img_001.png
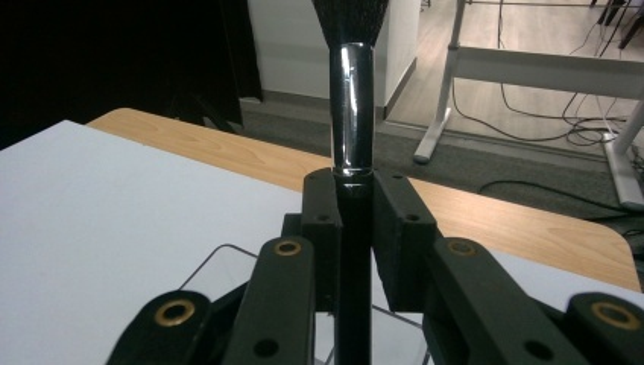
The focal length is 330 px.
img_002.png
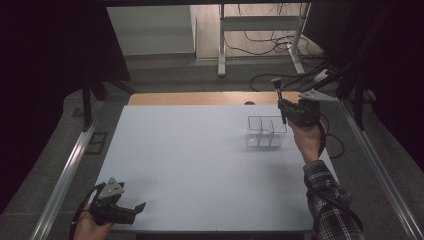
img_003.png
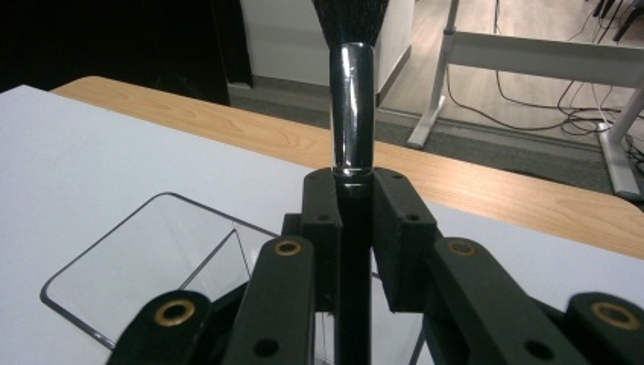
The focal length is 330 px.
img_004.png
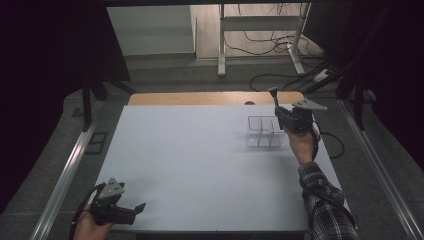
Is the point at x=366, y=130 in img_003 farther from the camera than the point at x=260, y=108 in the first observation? no
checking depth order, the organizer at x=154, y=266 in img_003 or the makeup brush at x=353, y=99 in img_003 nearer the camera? the makeup brush
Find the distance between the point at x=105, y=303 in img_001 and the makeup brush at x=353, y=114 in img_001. 12.1in
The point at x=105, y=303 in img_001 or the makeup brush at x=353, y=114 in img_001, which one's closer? the makeup brush at x=353, y=114 in img_001
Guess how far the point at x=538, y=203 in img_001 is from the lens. 48.9in
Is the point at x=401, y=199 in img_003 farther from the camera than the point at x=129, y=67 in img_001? no
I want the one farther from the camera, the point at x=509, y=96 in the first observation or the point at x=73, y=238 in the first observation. the point at x=509, y=96 in the first observation
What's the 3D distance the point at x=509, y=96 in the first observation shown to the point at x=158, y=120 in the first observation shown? 75.5in
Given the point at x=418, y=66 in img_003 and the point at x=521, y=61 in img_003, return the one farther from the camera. the point at x=418, y=66 in img_003
